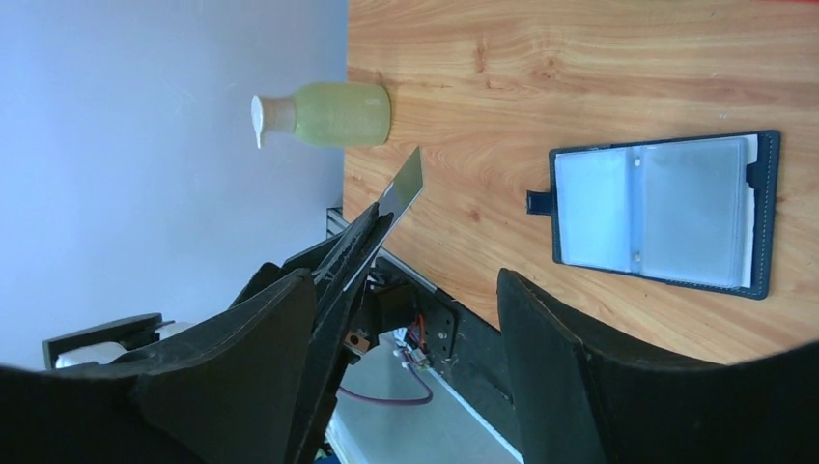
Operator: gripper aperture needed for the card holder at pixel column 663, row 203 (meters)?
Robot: 0.100 m
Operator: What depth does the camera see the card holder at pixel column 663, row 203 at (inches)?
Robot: 11.5 in
